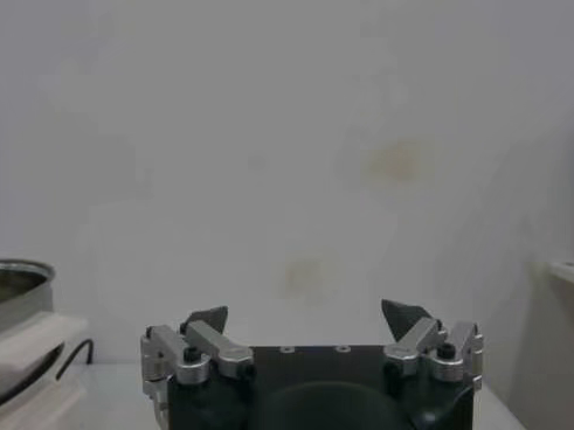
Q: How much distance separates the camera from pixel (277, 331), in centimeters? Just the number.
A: 63.1
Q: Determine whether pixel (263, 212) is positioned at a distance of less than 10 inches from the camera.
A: No
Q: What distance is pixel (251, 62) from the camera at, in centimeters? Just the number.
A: 57.0
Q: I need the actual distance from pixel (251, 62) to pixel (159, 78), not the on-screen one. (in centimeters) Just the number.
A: 13.9
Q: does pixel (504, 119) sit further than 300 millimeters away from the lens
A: Yes
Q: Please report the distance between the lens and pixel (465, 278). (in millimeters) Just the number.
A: 617
